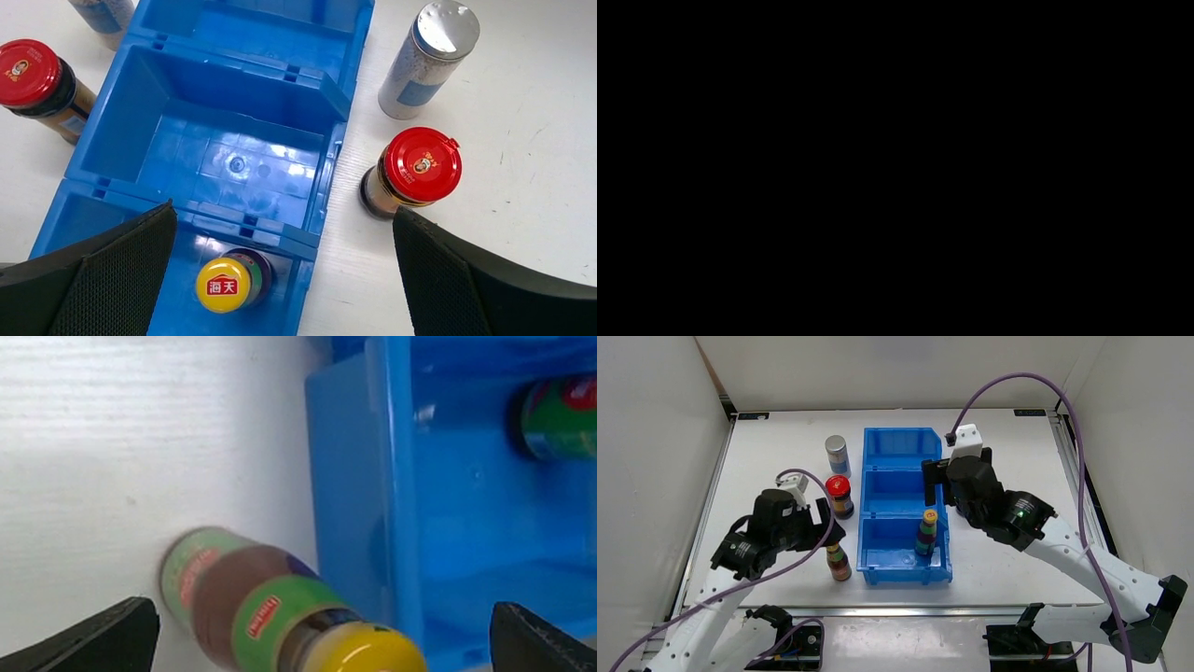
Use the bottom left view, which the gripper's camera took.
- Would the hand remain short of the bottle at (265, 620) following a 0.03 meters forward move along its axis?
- no
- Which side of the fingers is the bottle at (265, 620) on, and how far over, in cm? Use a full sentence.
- The horizontal offset in the image from the tool tip to the bottle at (265, 620) is 1.8 centimeters to the left.
